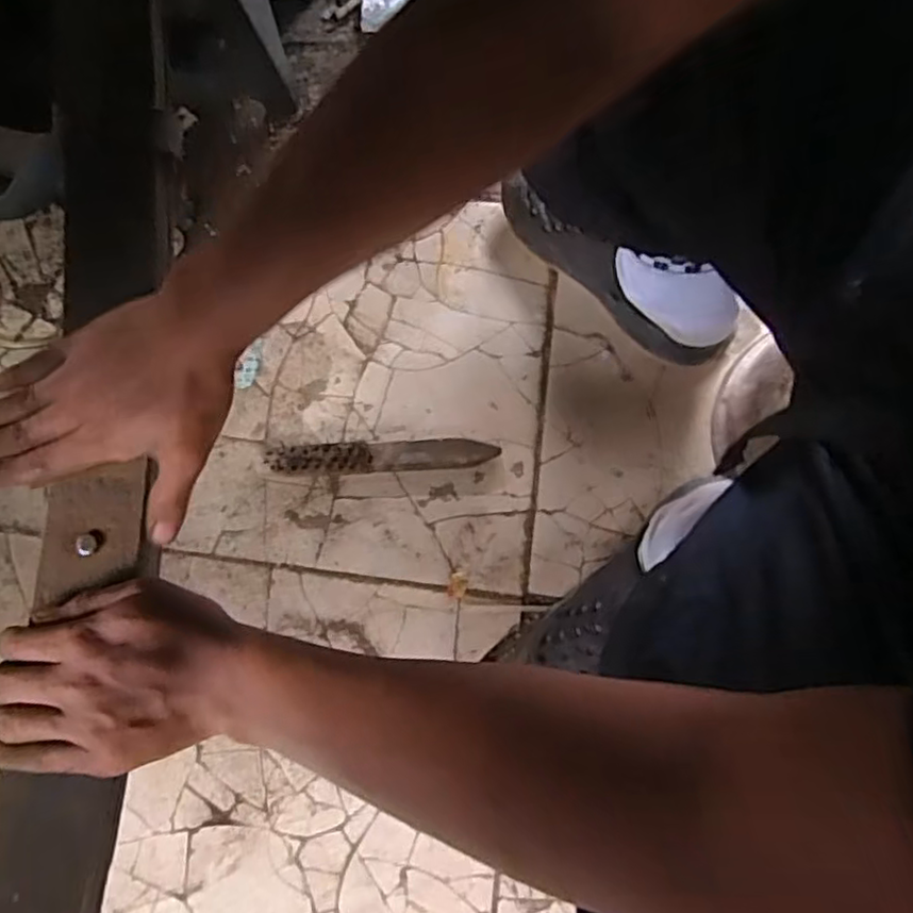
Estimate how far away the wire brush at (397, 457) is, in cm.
67.3
